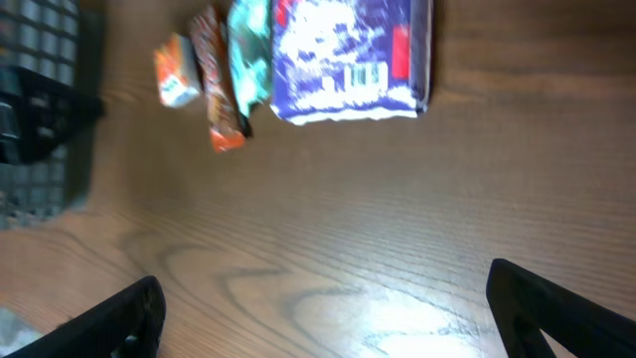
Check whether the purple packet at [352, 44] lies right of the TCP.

yep

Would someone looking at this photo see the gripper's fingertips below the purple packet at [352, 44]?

Yep.

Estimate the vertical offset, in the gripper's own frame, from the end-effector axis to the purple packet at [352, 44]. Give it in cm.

Up by 6.2 centimeters.

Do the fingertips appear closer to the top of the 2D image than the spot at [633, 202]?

Nope.

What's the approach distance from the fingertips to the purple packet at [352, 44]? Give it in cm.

Approximately 19.0 centimeters.

